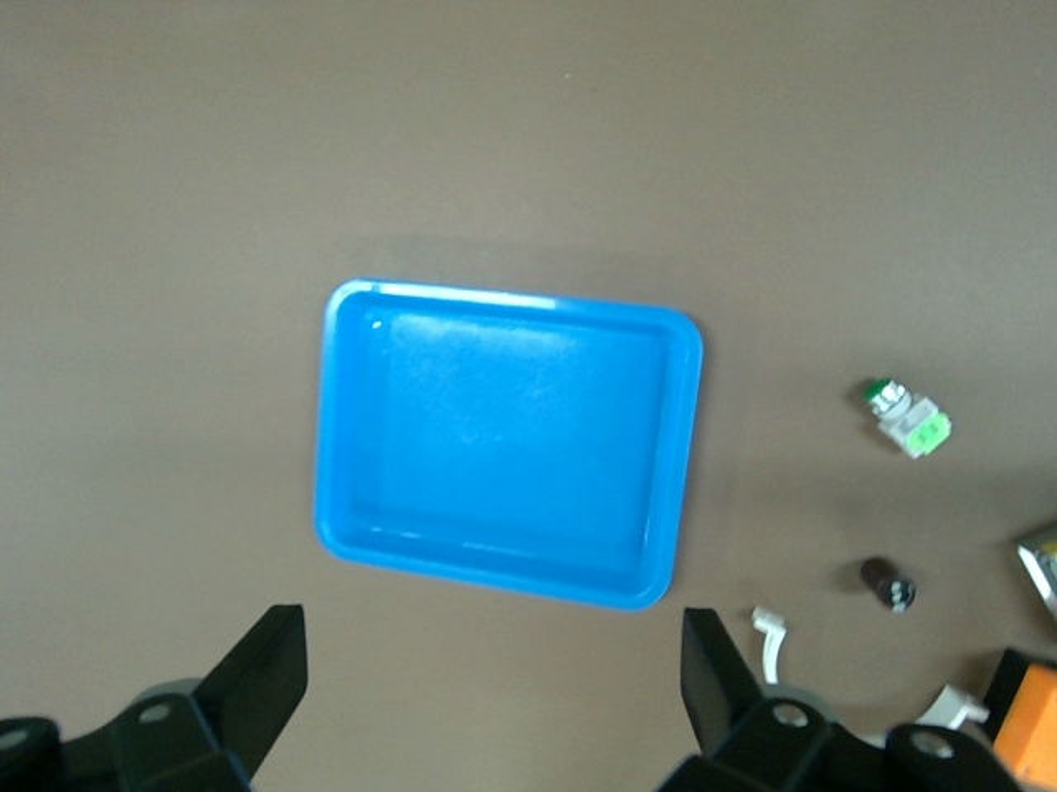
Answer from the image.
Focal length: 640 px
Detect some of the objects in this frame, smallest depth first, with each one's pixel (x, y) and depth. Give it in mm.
green and white connector: [912, 421], 497 mm
small black cylinder: [879, 575], 518 mm
white plastic hook: [953, 707], 536 mm
blue plastic tray: [535, 444], 584 mm

